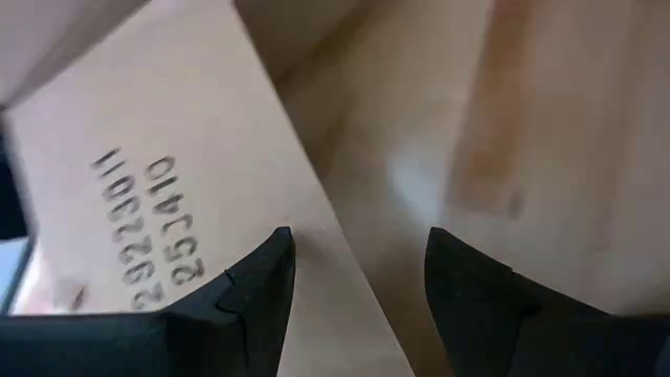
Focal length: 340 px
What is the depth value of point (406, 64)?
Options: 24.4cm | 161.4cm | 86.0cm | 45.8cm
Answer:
24.4cm
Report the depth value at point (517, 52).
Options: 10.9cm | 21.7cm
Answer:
21.7cm
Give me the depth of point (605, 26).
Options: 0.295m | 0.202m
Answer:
0.202m
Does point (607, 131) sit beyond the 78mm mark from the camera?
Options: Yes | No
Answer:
Yes
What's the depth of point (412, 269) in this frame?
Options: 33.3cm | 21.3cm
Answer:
21.3cm
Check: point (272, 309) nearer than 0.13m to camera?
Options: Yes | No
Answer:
Yes
